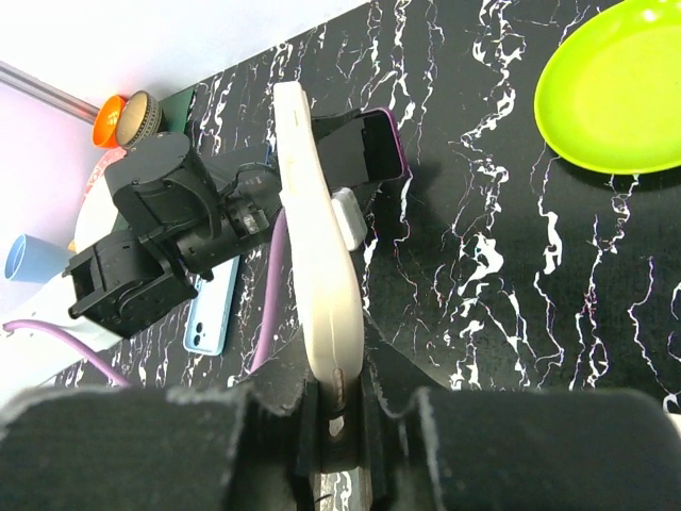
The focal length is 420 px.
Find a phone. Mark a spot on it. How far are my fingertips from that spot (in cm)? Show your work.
Where the fingertips would meet: at (339, 314), depth ≈ 14.9 cm
Phone: at (363, 153), depth ≈ 40.2 cm
Ahead = object depth - fingertip depth = 40.2 - 14.9 = 25.3 cm
Right of the fingertips ≈ 2.0 cm
Down from the fingertips ≈ -12.2 cm
Total distance = sqrt(ahead^2 + right^2 + down^2) = sqrt(25.3^2 + 2.0^2 + (-12.2)^2) = 28.2 cm
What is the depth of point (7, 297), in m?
0.800
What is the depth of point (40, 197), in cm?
85.0
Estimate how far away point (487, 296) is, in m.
0.356
